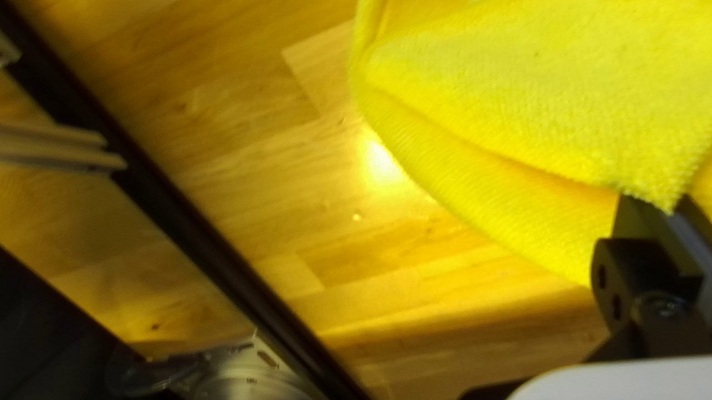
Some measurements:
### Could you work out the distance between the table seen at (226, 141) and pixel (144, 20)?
approx. 8.3 cm

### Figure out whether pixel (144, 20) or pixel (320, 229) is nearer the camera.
pixel (144, 20)

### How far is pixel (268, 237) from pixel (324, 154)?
approx. 9.1 cm

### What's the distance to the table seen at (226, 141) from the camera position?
approx. 38.6 cm

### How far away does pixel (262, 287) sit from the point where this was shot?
approx. 47.0 cm

